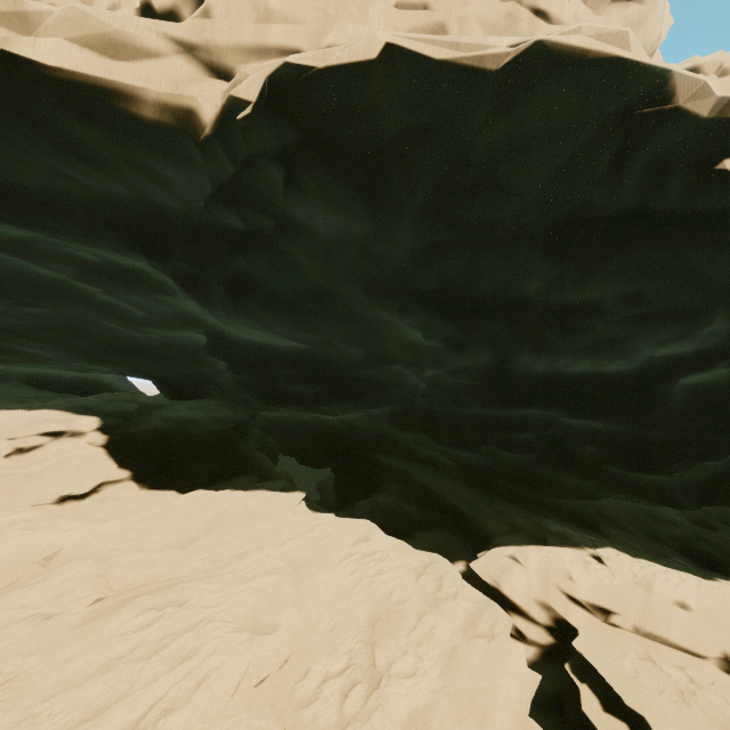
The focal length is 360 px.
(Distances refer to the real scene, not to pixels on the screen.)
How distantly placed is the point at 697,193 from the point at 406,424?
885cm

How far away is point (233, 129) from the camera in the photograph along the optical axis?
18.0 feet

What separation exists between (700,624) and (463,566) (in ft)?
14.4

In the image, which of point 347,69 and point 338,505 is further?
point 338,505

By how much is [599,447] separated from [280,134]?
9765mm

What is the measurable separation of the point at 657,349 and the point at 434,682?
25.5 feet

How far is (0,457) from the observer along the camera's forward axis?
701 cm

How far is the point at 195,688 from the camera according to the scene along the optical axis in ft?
8.03

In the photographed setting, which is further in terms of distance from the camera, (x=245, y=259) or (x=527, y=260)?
(x=245, y=259)

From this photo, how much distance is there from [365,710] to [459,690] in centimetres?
79

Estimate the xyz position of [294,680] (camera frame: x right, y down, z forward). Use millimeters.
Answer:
(-557, 2506, 2900)

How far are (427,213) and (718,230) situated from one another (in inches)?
163

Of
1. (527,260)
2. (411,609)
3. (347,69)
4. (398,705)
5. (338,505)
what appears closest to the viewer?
(398,705)

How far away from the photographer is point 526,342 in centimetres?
777

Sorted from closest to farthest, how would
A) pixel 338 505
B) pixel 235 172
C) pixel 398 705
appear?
pixel 398 705 < pixel 235 172 < pixel 338 505

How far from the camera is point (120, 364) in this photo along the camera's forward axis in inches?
527

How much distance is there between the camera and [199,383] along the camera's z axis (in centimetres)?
1477

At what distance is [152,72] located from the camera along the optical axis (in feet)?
18.0

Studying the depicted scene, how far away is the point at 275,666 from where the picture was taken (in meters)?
2.74

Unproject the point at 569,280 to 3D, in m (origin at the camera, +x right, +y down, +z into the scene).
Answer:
(3.64, -1.51, 6.49)

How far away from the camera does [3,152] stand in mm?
6000

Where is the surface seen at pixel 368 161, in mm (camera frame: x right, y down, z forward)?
(57, -2926, 5246)
